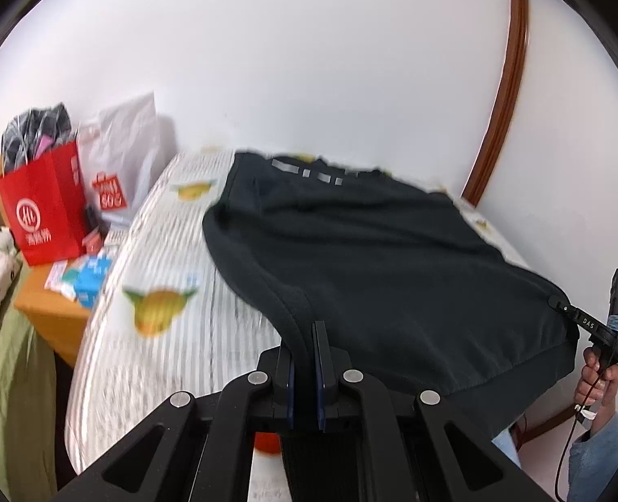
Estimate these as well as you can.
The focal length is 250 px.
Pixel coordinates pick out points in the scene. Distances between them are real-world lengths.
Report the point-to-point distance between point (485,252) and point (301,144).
About 20.0 in
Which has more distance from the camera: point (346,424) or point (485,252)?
Point (485,252)
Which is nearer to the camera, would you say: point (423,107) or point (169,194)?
Point (169,194)
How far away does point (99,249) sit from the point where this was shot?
About 16.9 in
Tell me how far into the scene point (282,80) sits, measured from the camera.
About 19.8 in
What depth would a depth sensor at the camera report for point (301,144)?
About 24.6 in
